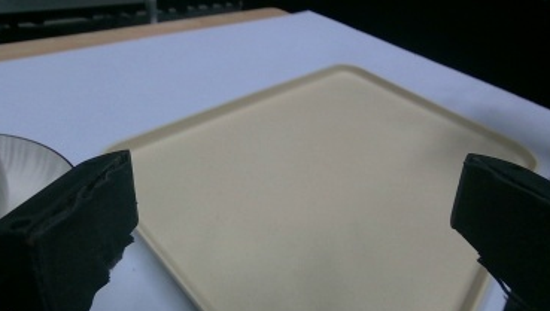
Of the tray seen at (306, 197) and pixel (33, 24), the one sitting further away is pixel (33, 24).
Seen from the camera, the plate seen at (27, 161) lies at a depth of 0.214 m.
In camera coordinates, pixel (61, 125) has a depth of 0.278 m.
